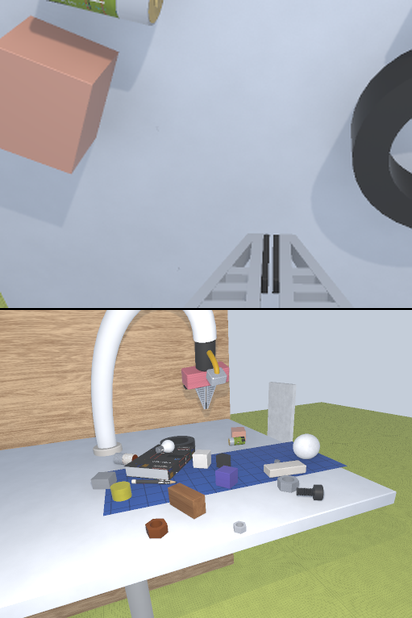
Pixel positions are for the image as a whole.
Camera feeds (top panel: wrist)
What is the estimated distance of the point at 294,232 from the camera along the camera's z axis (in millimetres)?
312

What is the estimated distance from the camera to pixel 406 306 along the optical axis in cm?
33.8

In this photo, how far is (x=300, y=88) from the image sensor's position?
0.24 metres

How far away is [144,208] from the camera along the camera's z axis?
1.069ft

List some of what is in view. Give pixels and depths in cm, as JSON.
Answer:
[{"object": "block", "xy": [47, 93], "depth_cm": 23.5}]

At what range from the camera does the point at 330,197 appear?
284 mm

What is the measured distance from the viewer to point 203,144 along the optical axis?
27.9 centimetres
